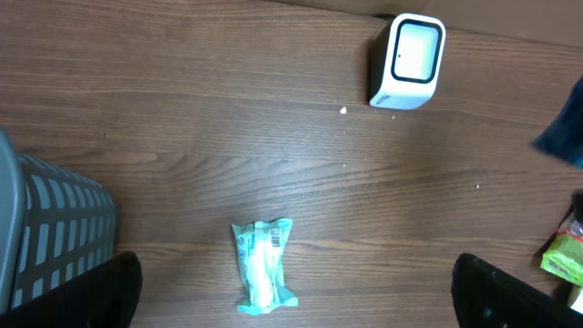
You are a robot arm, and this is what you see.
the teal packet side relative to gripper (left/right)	left
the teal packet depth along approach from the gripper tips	24.9 cm
